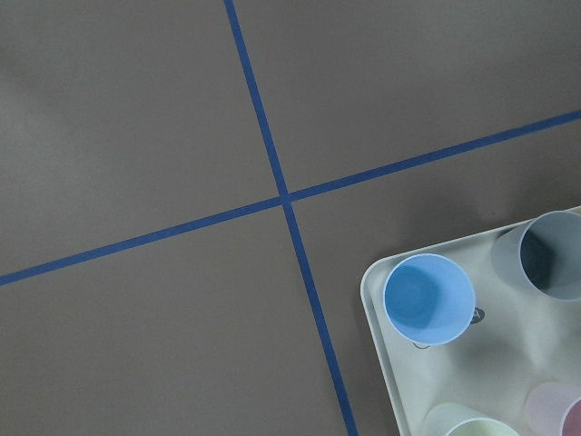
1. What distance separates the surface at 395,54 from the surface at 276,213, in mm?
About 227 millimetres
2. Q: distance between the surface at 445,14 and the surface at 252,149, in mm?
About 270 millimetres
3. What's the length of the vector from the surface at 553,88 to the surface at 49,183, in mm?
About 575 millimetres
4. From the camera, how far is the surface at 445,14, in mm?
About 484 millimetres
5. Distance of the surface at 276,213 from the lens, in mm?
About 462 millimetres
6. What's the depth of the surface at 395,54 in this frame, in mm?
About 480 millimetres
